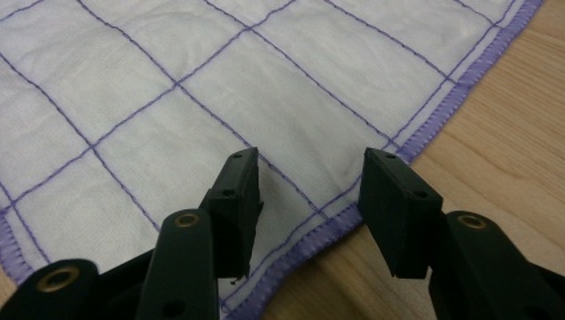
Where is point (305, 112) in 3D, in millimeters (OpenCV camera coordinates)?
(10, -21, 128)

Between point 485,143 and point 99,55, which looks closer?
point 485,143

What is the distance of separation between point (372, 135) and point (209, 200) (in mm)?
80

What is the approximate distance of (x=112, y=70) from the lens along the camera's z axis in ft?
0.454

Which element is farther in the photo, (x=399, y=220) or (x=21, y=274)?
(x=21, y=274)

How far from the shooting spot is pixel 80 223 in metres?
0.109

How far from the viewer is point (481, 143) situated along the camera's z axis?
0.122 meters

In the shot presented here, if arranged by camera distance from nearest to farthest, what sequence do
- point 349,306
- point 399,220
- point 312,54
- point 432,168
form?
point 399,220, point 349,306, point 432,168, point 312,54

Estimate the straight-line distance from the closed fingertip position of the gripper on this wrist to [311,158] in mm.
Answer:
10

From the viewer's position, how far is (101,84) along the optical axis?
135 millimetres

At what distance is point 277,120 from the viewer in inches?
4.97

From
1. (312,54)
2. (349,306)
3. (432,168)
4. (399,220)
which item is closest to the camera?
(399,220)

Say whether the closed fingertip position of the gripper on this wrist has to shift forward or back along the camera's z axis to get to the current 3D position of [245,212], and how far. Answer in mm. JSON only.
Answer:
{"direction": "back", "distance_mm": 37}

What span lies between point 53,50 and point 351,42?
0.149 metres

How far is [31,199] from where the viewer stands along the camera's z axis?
0.113m

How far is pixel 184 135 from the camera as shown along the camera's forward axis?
12.3cm

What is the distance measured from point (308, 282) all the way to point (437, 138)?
8.0cm

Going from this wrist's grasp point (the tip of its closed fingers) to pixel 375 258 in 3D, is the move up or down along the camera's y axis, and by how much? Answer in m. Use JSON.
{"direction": "down", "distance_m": 0.029}

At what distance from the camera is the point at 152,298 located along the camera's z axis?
0.154 feet

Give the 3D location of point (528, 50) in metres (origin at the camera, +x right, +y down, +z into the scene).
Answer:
(0.121, -0.054, 0.142)

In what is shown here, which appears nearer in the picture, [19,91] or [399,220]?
[399,220]

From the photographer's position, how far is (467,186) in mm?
114

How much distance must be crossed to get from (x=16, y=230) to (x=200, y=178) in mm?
71

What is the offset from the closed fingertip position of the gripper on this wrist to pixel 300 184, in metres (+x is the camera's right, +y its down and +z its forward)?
(-0.002, 0.003, 0.002)

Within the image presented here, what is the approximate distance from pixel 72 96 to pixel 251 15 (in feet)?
0.312

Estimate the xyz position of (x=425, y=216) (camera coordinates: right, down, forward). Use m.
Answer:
(0.034, 0.013, 0.068)
